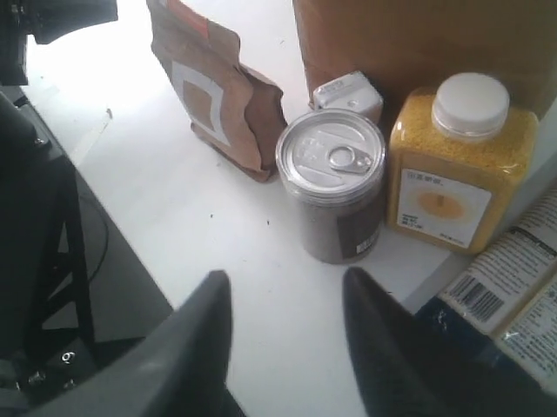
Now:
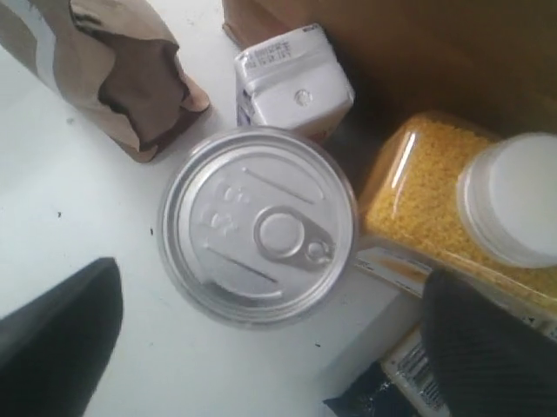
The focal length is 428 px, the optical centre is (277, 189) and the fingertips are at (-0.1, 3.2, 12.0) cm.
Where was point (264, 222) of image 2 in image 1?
[332, 153]
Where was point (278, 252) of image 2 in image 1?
[341, 166]
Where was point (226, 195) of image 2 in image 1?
[310, 144]
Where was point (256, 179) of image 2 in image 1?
[326, 135]
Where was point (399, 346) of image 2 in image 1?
[450, 284]
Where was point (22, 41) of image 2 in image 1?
[203, 103]
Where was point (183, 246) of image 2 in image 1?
[289, 167]
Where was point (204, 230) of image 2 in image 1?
[300, 160]
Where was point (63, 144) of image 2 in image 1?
[212, 178]
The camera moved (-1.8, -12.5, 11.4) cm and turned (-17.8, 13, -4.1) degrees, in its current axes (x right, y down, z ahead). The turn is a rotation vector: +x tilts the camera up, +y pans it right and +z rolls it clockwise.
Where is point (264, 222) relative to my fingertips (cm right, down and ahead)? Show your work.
Match in image 1: (332, 153)
Lens distortion: small
Corrected for the turn = (332, 153) rotated by (17.8, -13, 4.1) degrees = (242, 12)
Shift in y = 12 - 222 = -210 px
Pixels from centre = 12 - 189 = -177 px
Depth = (focal length * move down - pixels from centre * move ahead) / shift = (428 * (-12.5) - (-177) * 11.4) / (-210) = (-5350 - (-2017.8)) / (-210) = -3332.2 / (-210) = 15.9 cm
Right of the camera = (x - centre x) * depth / focal length = (264 - 277) * 15.9 / 428 = -0.5 cm
Down from the camera = (y - centre y) * depth / focal length = (222 - 189) * 15.9 / 428 = 1.2 cm
Offset = (right, down, depth) - fingertips = (-0.5, 1.2, 15.9) - (-0.1, 3.2, 12.0) = (-0.4, -2.0, 3.9) cm
Between the fingers? no
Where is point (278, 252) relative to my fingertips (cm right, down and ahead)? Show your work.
Match in image 1: (341, 166)
Lens distortion: small
Corrected for the turn = (341, 166) rotated by (17.8, -13, 4.1) degrees = (250, 28)
Shift in y = 28 - 252 = -224 px
Pixels from centre = 28 - 189 = -161 px
Depth = (focal length * move down - pixels from centre * move ahead) / shift = (428 * (-12.5) - (-161) * 11.4) / (-224) = (-5350 - (-1835.4)) / (-224) = -3514.6 / (-224) = 15.7 cm
Right of the camera = (x - centre x) * depth / focal length = (278 - 277) * 15.7 / 428 = 0.0 cm
Down from the camera = (y - centre y) * depth / focal length = (252 - 189) * 15.7 / 428 = 2.3 cm
Offset = (right, down, depth) - fingertips = (0.0, 2.3, 15.7) - (-0.1, 3.2, 12.0) = (0.1, -0.9, 3.7) cm
Between the fingers? no
